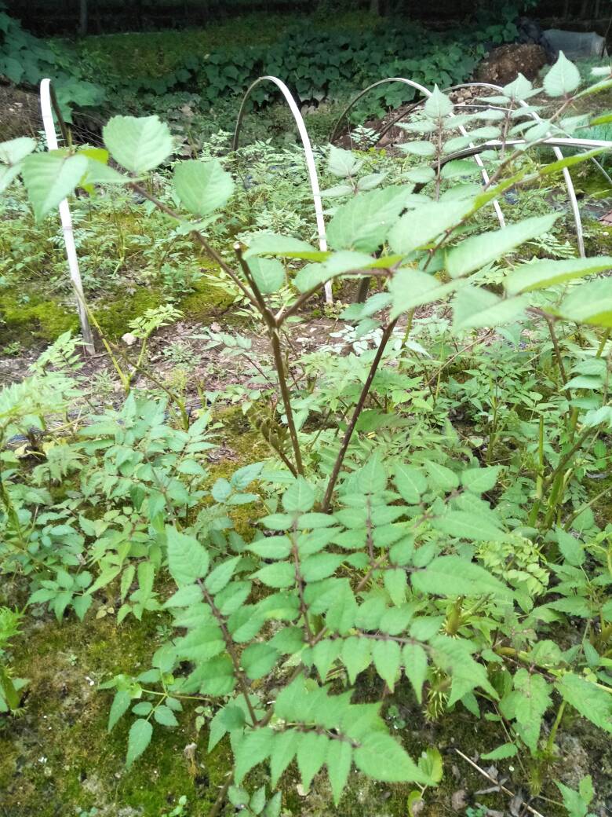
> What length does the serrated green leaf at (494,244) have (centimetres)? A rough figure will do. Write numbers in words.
nine centimetres
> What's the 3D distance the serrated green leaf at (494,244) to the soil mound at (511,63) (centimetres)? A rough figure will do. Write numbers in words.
five hundred twelve centimetres
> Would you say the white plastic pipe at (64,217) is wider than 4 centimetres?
no
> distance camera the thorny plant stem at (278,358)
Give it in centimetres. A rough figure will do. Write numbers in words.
sixty-six centimetres
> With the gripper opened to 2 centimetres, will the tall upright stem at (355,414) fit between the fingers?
yes
